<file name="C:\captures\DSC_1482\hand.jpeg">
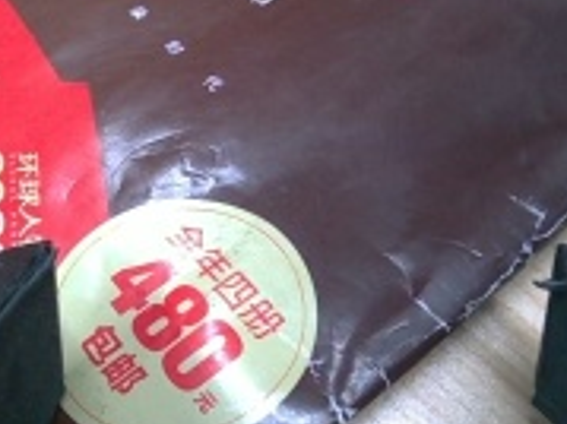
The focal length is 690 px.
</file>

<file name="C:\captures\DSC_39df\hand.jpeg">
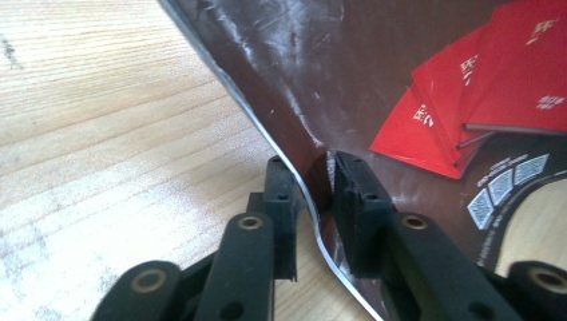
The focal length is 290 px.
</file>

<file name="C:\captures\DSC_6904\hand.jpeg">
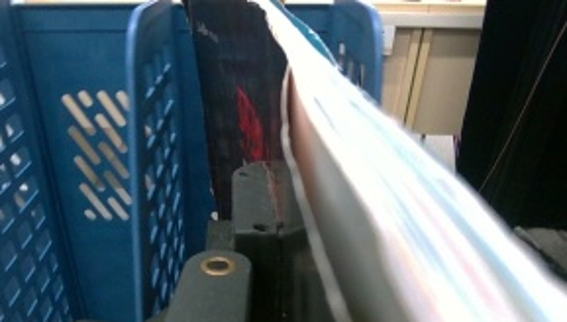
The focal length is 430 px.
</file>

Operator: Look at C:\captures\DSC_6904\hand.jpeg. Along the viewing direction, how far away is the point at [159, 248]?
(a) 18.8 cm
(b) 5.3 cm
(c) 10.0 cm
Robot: a
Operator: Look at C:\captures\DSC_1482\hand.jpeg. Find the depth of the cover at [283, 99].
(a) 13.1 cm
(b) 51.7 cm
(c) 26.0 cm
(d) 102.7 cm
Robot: a
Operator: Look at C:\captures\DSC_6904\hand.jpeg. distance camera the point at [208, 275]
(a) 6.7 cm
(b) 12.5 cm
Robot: a
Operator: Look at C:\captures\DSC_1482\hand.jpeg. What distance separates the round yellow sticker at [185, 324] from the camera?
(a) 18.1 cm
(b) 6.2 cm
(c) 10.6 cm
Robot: c
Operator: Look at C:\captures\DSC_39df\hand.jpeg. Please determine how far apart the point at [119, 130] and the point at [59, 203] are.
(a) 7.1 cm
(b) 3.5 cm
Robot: b
